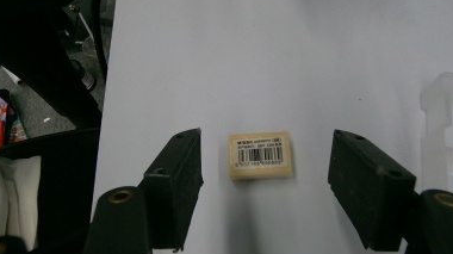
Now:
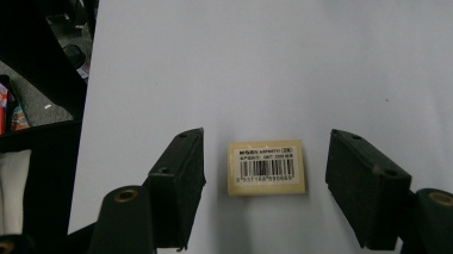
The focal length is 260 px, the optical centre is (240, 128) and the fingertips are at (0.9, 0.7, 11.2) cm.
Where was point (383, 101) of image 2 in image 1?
[356, 100]
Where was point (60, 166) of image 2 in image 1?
[69, 169]
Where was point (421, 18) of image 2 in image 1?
[388, 32]
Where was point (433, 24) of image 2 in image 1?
[398, 37]
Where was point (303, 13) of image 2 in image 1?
[290, 28]
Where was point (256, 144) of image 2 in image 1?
[251, 136]
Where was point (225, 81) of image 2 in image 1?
[224, 86]
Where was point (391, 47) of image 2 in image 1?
[364, 56]
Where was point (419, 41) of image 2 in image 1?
[386, 51]
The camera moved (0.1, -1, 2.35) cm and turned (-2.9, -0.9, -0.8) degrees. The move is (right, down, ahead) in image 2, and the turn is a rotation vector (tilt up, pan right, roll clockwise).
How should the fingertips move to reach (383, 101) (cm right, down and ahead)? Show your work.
In image 1: (356, 100)
Lens distortion: small
Corrected for the turn = (356, 100) rotated by (2.9, 0.9, 0.8) degrees = (362, 88)
Disparity in x = 362 - 383 = -21 px
Pixels from centre = 362 - 240 = 122 px
Depth = (focal length × move right - pixels from centre × move ahead) / disparity = (260 × 0.1 - 122 × 2.35) / (-21) = (26 - 286.7) / (-21) = -260.7 / (-21) = 12.4 cm
Right of the camera = (x - centre x) × depth / focal length = (383 - 240) × 12.4 / 260 = 6.8 cm
Down from the camera = (y - centre y) × depth / focal length = (101 - 128) × 12.4 / 260 = -1.3 cm
From the fingertips = (right, down, depth) - fingertips = (6.8, -1.3, 12.4) - (0.9, 0.7, 11.2) = (5.9, -2.0, 1.2) cm
Between the fingers? no
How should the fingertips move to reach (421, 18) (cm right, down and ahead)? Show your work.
In image 1: (388, 32)
Lens distortion: small
Corrected for the turn = (388, 32) rotated by (2.9, 0.9, 0.8) degrees = (398, 18)
Disparity in x = 398 - 421 = -23 px
Pixels from centre = 398 - 240 = 158 px
Depth = (focal length × move right - pixels from centre × move ahead) / disparity = (260 × 0.1 - 158 × 2.35) / (-23) = (26 - 371.3) / (-23) = -345.3 / (-23) = 15.0 cm
Right of the camera ≈ 10.6 cm
Down from the camera ≈ -6.4 cm
From the fingertips = (right, down, depth) - fingertips = (10.6, -6.4, 15.0) - (0.9, 0.7, 11.2) = (9.7, -7.1, 3.8) cm
Between the fingers? no
